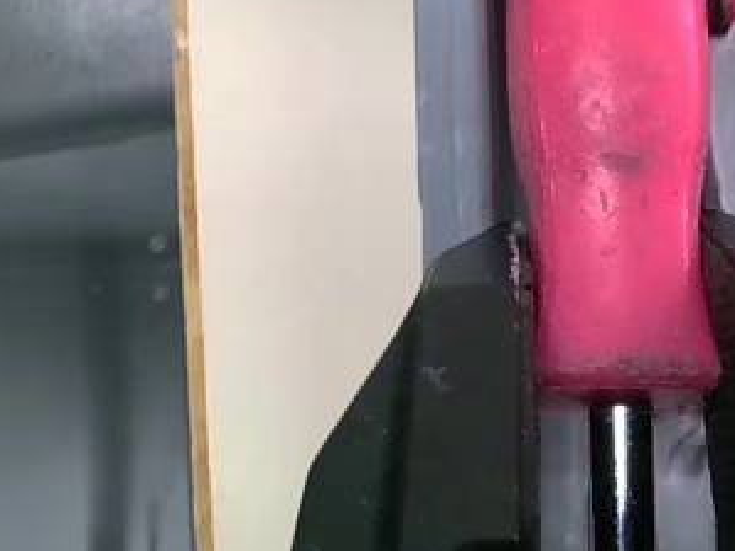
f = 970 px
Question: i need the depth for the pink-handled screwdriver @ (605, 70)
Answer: 0.090 m.

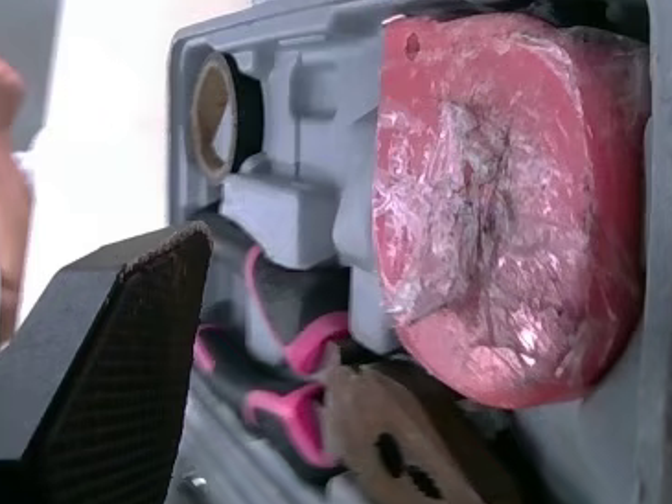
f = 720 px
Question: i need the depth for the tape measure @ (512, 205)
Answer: 0.089 m.

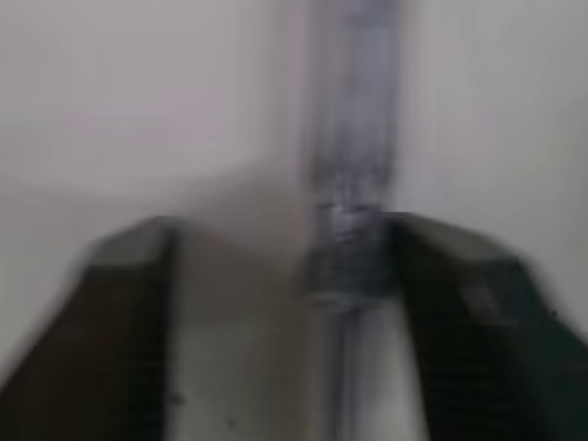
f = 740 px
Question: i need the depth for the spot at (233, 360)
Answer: 0.097 m.

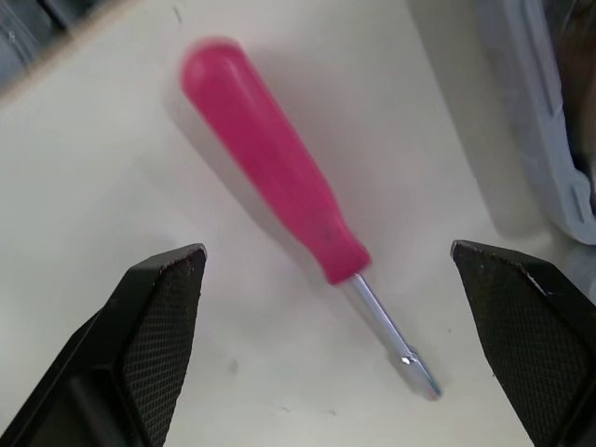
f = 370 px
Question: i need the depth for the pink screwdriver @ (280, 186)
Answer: 0.110 m.

